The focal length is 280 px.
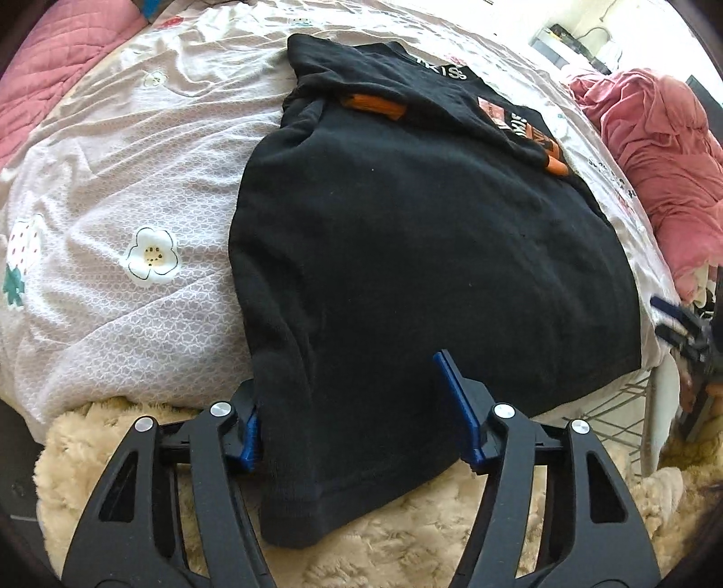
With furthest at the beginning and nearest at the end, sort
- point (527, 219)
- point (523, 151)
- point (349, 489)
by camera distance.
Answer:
point (523, 151)
point (527, 219)
point (349, 489)

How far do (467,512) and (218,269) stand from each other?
0.178 meters

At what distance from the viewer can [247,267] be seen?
0.105 meters

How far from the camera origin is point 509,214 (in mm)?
183

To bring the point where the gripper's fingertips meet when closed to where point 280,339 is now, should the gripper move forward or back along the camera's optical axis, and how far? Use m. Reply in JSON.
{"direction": "back", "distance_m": 0.035}

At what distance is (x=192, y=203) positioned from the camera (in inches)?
4.81

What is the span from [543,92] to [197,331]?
0.877 metres

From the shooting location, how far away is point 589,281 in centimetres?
19.6

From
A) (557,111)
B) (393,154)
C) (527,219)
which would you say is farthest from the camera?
(557,111)

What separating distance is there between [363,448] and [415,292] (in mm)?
74

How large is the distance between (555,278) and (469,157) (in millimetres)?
117

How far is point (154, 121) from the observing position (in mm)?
142

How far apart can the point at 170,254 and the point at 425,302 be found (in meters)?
0.124

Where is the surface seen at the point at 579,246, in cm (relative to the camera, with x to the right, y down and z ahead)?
(21.2, -4.1, 20.6)

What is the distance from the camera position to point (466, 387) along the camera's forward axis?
0.087 meters

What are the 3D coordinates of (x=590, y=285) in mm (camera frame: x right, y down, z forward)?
(214, -3, 194)

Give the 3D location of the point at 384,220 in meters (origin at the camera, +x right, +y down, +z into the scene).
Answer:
(0.012, -0.034, 0.134)

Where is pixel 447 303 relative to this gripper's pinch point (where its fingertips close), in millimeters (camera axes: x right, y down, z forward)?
(43, -27, 5)

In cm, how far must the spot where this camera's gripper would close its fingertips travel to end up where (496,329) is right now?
7.7

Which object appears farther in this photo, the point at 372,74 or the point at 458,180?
the point at 372,74

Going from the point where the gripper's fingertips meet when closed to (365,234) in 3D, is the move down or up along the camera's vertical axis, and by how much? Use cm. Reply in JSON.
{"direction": "up", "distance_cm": 6.0}

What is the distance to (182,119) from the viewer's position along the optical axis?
0.150 m

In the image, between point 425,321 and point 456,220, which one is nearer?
point 425,321

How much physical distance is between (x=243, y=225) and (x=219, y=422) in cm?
7.9

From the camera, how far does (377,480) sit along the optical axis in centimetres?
9.6

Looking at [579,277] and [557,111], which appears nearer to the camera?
[579,277]

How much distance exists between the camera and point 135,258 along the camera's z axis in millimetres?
100
